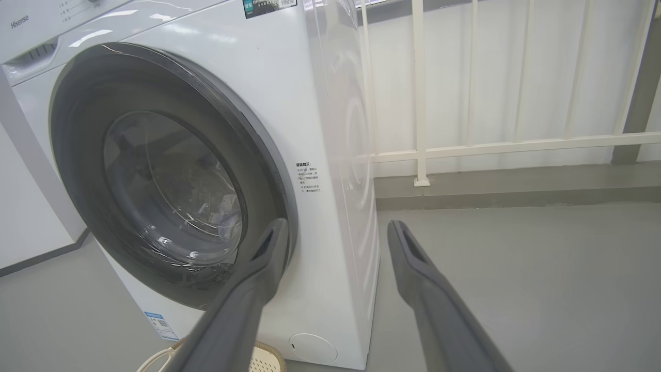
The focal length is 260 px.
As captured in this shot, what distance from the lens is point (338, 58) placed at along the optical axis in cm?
41.1

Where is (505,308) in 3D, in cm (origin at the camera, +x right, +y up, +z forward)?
(45.2, -31.4, 62.5)

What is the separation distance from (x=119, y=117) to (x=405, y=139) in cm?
100.5

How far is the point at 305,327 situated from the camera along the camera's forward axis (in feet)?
1.65

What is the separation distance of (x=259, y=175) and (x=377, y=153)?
88.8 cm

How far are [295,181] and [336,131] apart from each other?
100 mm

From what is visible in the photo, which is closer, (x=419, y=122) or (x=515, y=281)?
(x=515, y=281)

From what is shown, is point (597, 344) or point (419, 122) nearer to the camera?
point (597, 344)

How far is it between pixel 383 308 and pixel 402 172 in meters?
0.72

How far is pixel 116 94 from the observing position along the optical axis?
366 mm

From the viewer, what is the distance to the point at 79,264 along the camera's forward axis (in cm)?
125.0

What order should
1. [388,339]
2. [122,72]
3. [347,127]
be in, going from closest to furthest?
[122,72], [347,127], [388,339]

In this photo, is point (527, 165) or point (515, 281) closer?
point (515, 281)

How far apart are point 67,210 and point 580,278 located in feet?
7.96

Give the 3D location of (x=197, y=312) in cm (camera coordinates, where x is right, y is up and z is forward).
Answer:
(-30.9, -29.7, 58.0)

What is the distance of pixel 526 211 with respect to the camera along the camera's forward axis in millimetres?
976

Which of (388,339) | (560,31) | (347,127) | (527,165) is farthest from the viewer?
(527,165)

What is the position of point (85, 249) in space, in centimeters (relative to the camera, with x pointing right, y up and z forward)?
(-141.0, -36.9, 139.8)

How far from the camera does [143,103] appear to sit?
0.37m

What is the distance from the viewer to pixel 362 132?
60.4cm

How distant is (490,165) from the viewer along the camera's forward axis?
3.795 ft

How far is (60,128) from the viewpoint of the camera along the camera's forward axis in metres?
0.41

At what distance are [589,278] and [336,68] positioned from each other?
0.87 meters
